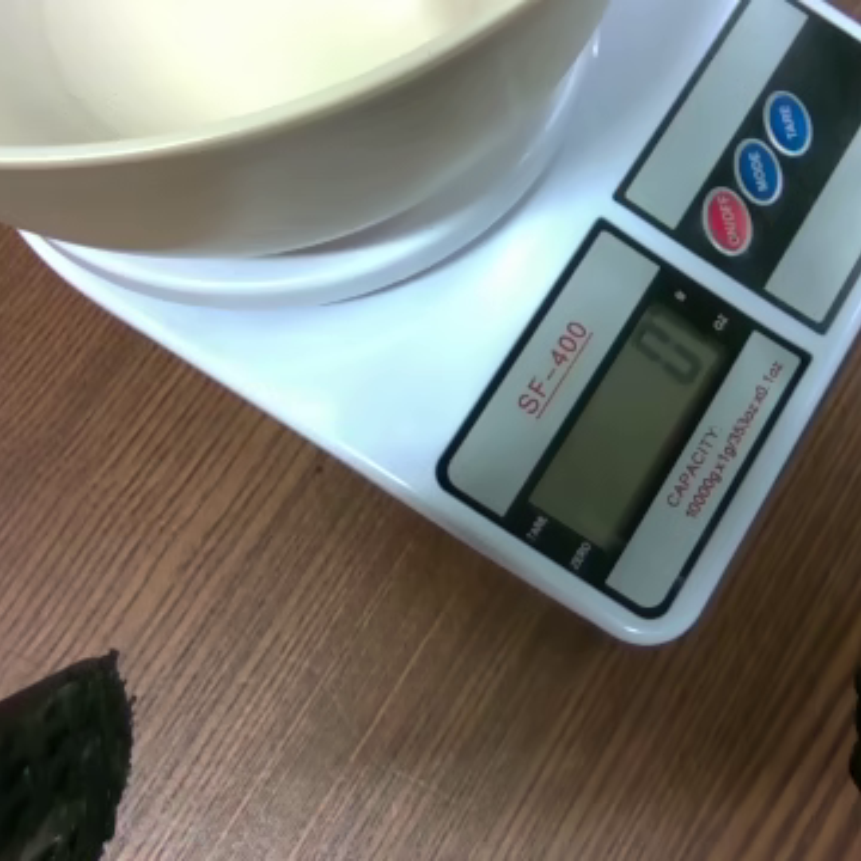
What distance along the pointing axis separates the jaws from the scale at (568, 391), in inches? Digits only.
3.2
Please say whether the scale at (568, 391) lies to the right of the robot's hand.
Yes
